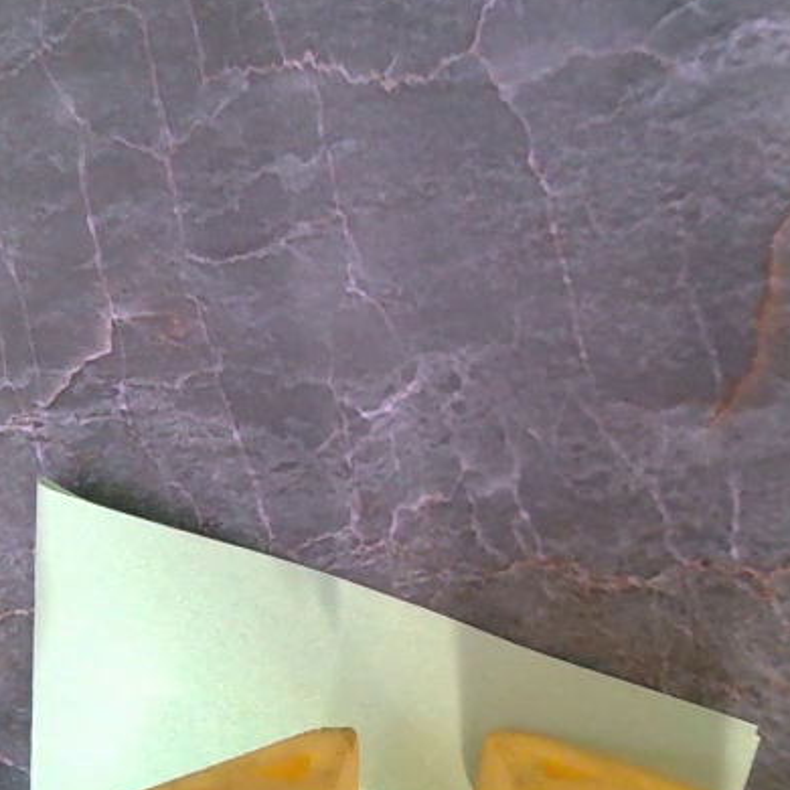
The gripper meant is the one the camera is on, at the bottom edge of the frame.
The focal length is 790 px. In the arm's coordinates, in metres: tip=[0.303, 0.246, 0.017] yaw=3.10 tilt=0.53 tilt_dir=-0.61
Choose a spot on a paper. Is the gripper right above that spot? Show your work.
Paper: pixel (177, 637)
Going straight down, the gripper lands at: (432, 760)
Gap right in the picture ≈ -0.037 m
Gap up in the picture ≈ 0.009 m
Picture right, in the arm's axes = (cos(yaw), sin(yaw)) = (cos(3.10), sin(3.10)) = (-0.999, 0.042)
Picture up, in the arm's axes = (-sin(yaw), cos(yaw)) = (-0.042, -0.999)
Move = gap right * picture right + gap up * picture up = -0.037 * (-0.999, 0.042) + 0.009 * (-0.042, -0.999) = (0.037, -0.011) m
Goal = tip + move = (0.303, 0.246) + (0.037, -0.011) = (0.340, 0.235) m
Distance to move = sqrt(0.037^2 + (-0.011)^2) = 0.039 m
Lined up (within 0.02 m)? 0.039 >= 0.02, so no
